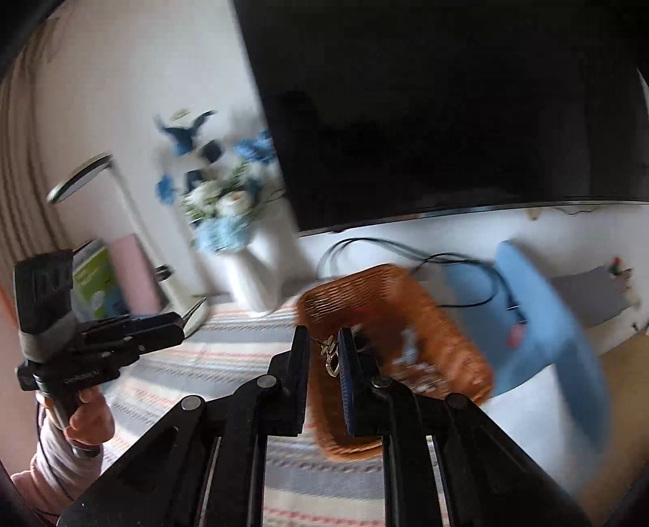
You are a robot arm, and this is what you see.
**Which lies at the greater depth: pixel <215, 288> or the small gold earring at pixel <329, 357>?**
That's pixel <215, 288>.

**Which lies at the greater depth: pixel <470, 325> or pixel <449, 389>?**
That's pixel <470, 325>.

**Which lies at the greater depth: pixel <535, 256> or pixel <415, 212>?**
That's pixel <535, 256>.

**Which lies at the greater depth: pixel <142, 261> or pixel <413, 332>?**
That's pixel <142, 261>.

